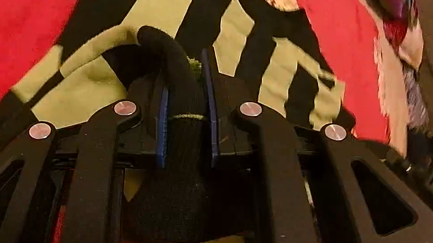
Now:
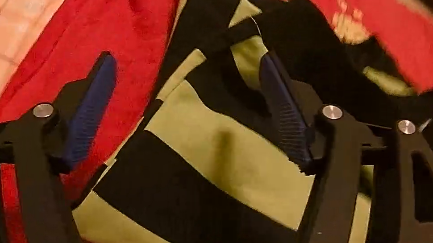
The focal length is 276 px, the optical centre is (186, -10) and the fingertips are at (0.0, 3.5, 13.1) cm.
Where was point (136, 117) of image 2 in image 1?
[50, 43]
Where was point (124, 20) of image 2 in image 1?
out of view
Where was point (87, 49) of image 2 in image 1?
out of view
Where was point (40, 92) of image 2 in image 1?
out of view
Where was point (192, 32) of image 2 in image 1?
out of view
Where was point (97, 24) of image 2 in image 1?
out of view
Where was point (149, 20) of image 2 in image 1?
out of view
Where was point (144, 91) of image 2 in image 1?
[62, 17]
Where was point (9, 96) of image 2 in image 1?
out of view
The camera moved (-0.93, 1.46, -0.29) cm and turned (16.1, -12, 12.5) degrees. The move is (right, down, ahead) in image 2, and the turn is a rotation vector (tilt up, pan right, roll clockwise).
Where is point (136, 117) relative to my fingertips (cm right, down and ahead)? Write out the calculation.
In image 1: (50, 43)
Lens distortion: too large to triangulate
Depth ~ 16.8 cm
Right of the camera ~ -3.3 cm
Down from the camera ~ 8.5 cm
Offset = (right, down, depth) - fingertips = (-3.3, 8.5, 16.8) - (0.0, 3.5, 13.1) = (-3.3, 5.0, 3.7) cm
Between the fingers? no
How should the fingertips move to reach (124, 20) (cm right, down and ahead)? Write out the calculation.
In image 1: out of view, so can't triangulate
Depth ~ 22.7 cm
Right of the camera ~ -5.2 cm
Down from the camera ~ 2.6 cm
Offset = (right, down, depth) - fingertips = (-5.2, 2.6, 22.7) - (0.0, 3.5, 13.1) = (-5.2, -0.9, 9.6) cm
Between the fingers? no
